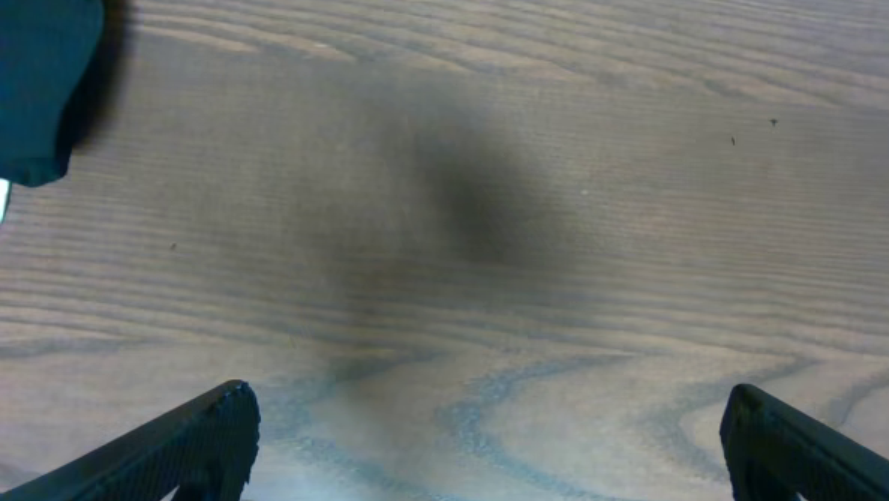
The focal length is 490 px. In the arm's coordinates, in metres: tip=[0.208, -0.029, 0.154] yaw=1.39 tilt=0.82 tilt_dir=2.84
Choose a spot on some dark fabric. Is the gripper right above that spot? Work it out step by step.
Dark fabric: at (51, 2)
Going straight down, the gripper lands at: (439, 413)
Error right in the picture ≈ -0.225 m
Error up in the picture ≈ 0.210 m
Picture right, in the arm's axes = (cos(yaw), sin(yaw)) = (cos(1.39), sin(1.39)) = (0.180, 0.984)
Picture up, in the arm's axes = (-sin(yaw), cos(yaw)) = (-0.984, 0.180)
Move = error right × picture right + error up × picture up = -0.225 × (0.180, 0.984) + 0.210 × (-0.984, 0.180) = (-0.247, -0.184) m
Goal = tip + move = (0.208, -0.029) + (-0.247, -0.184) = (-0.039, -0.213) m
Length of the move = √((-0.247)² + (-0.184)²) = 0.308 m
Lined up (within 0.02 m)? 0.308 ≥ 0.02, so no
